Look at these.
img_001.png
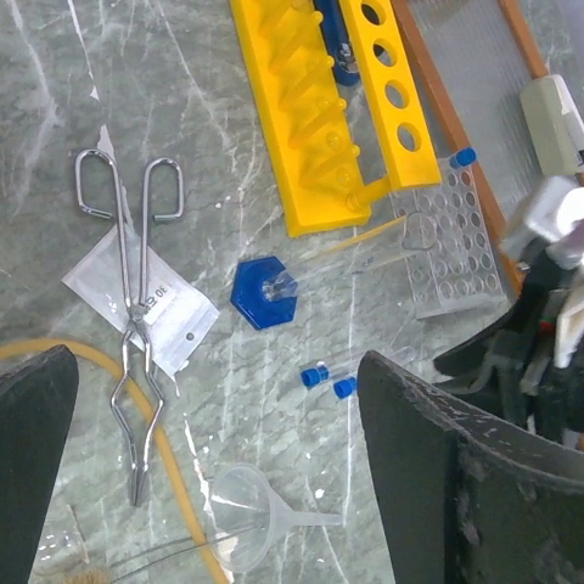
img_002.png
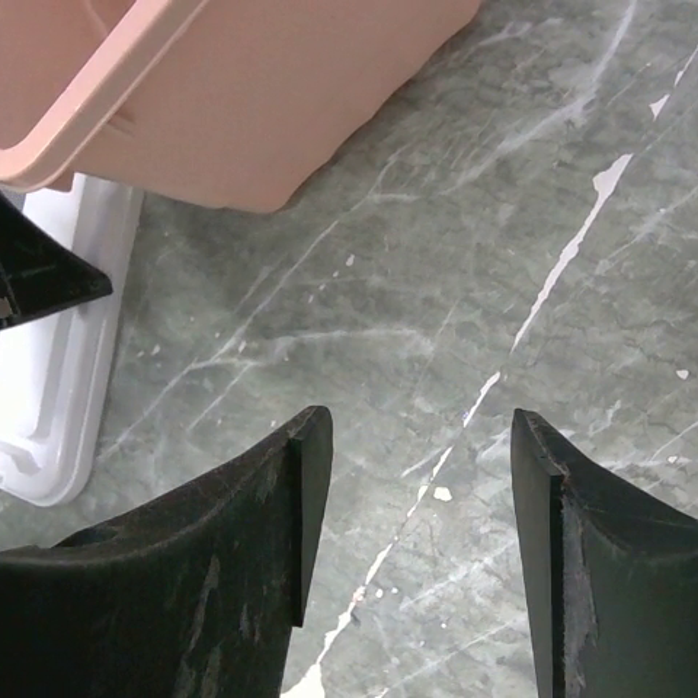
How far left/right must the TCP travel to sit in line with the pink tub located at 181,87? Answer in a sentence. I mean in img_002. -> For the fingers to line up with the pink tub located at 181,87, the hand should shift 92 mm left.
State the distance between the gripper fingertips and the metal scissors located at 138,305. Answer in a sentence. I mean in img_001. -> The separation between the fingertips and the metal scissors located at 138,305 measures 213 mm.
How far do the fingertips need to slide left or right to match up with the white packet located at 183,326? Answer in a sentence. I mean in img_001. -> The left-right offset of the white packet located at 183,326 with respect to the end effector is 33 mm left.
